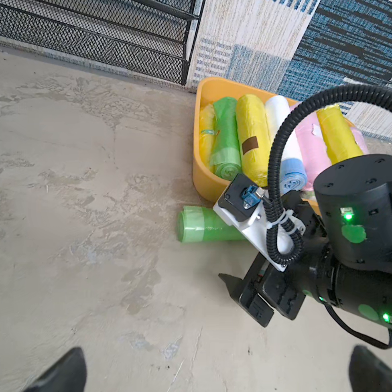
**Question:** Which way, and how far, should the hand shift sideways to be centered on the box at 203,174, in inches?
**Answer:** About 0.9 inches left, I think.

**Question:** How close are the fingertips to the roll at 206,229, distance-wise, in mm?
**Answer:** About 274 millimeters.

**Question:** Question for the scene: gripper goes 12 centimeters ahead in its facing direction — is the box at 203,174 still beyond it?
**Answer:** Yep.

